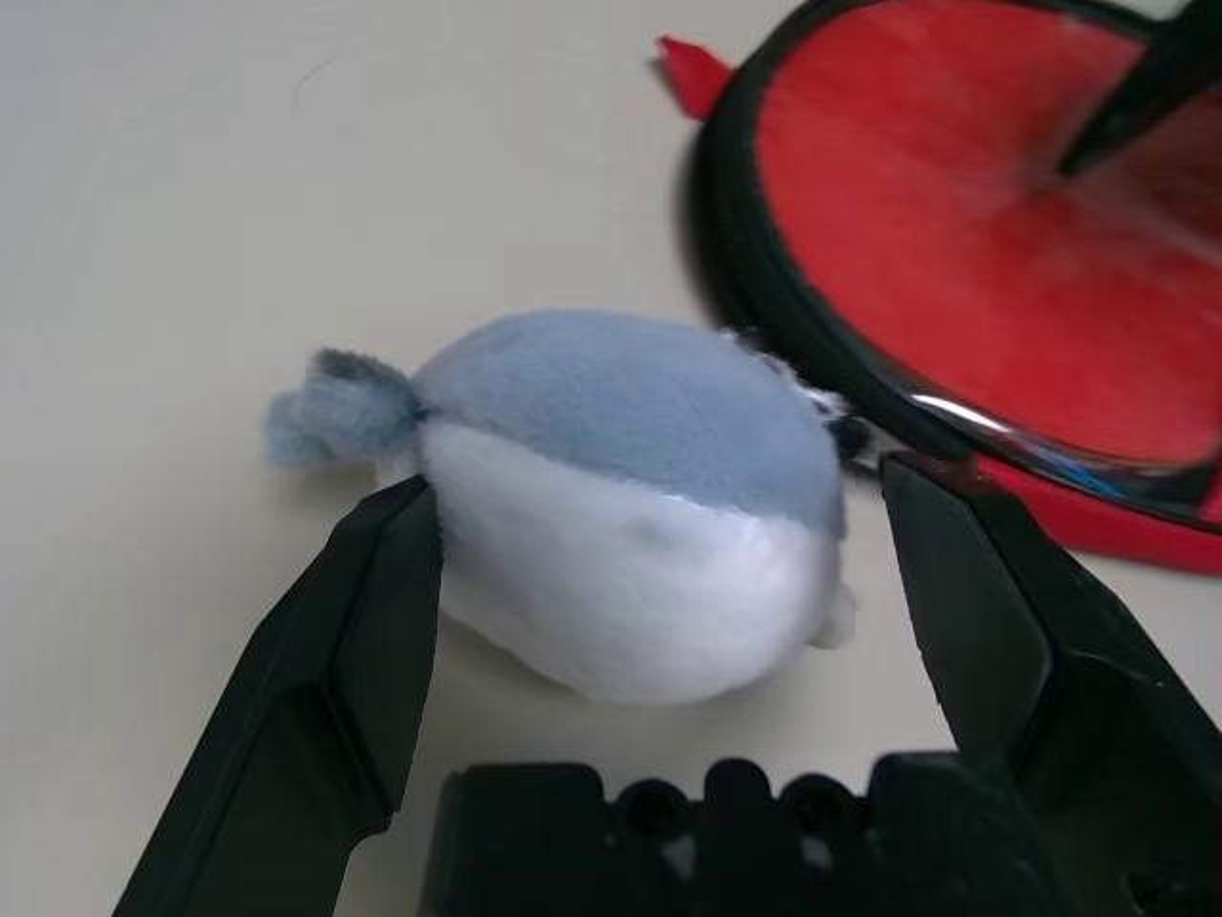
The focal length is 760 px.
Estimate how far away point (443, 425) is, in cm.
11.4
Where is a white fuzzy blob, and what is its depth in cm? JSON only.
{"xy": [638, 593], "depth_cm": 10.8}
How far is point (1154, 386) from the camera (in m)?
0.187
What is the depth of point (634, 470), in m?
0.106
